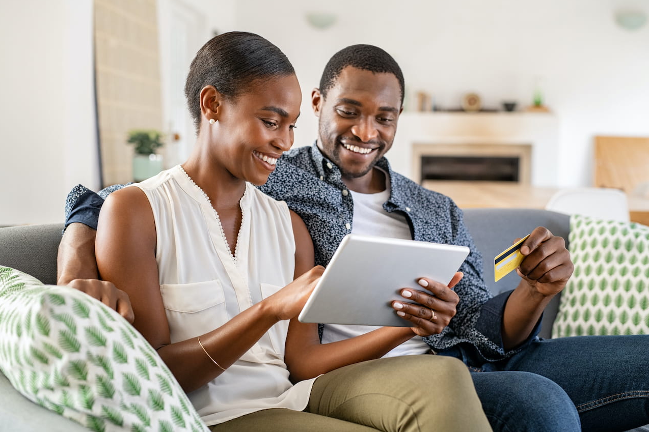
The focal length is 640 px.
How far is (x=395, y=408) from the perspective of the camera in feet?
3.15

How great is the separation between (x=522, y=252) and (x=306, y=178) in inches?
22.0

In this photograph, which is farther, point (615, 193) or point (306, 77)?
point (306, 77)

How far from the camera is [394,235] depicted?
5.31 feet

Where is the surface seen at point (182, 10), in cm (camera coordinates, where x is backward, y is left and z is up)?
(-569, 127, 184)

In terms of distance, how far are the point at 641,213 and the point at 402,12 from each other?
5.12m

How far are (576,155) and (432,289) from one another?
675cm

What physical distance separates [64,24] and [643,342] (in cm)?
328

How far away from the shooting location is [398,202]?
1606 mm

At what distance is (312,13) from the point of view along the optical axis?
23.3 feet

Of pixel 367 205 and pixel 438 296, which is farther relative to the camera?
pixel 367 205

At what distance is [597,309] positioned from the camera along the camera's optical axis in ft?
5.72

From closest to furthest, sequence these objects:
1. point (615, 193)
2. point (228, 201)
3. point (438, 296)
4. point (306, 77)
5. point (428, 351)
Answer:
1. point (438, 296)
2. point (228, 201)
3. point (428, 351)
4. point (615, 193)
5. point (306, 77)

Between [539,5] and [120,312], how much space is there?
23.4ft

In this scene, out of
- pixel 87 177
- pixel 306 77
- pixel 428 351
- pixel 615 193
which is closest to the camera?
pixel 428 351

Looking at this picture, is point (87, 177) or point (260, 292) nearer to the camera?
point (260, 292)

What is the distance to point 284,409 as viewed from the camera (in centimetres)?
107

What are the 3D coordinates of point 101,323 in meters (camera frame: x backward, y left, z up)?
(-0.75, 0.26, -0.13)

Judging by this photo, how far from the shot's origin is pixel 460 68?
7.20 m

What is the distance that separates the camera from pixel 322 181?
1567 millimetres

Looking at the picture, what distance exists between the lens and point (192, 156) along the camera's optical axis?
1.26 metres

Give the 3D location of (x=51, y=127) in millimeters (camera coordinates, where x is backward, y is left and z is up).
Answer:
(-3481, 1491, 481)

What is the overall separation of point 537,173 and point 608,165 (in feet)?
2.55
